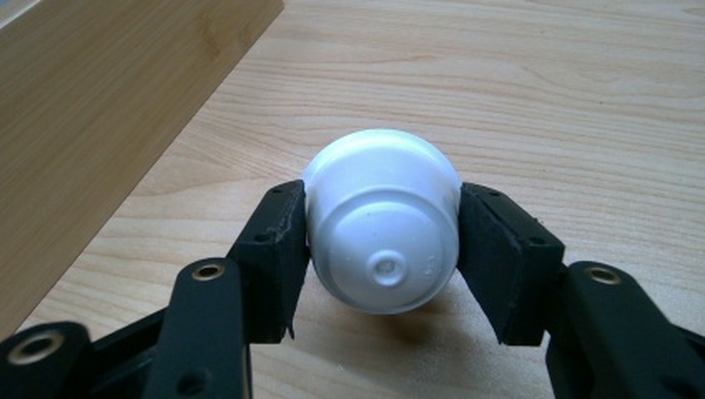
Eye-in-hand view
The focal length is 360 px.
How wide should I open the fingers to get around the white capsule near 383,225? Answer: 3.6 cm
